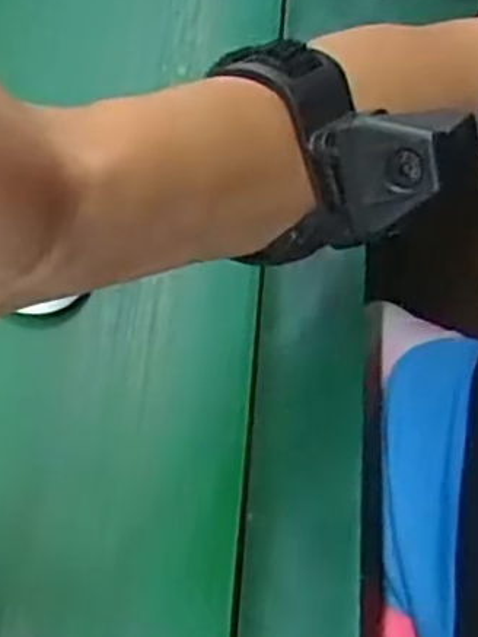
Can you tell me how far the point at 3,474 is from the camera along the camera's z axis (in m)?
0.390

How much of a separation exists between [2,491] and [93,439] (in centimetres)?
4.9

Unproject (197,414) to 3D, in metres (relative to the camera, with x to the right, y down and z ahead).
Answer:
(-0.021, 0.048, 0.415)

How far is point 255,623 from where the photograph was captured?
0.362 meters

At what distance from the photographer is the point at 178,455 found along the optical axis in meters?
0.412

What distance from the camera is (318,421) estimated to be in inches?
15.90

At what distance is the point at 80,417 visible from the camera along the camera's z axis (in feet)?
1.324

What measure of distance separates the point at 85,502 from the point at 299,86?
228 mm

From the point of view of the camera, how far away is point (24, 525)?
38.8 cm

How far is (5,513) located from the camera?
387 millimetres

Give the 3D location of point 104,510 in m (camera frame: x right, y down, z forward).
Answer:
(-0.065, 0.092, 0.401)

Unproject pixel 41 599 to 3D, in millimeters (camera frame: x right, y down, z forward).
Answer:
(-90, 128, 377)

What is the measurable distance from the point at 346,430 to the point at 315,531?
0.050 m

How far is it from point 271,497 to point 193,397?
64mm

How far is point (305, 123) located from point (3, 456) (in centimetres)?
22.1

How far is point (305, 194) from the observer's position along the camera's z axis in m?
0.274

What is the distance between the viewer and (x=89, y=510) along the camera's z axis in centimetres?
40.0

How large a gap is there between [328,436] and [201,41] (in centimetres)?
37.8
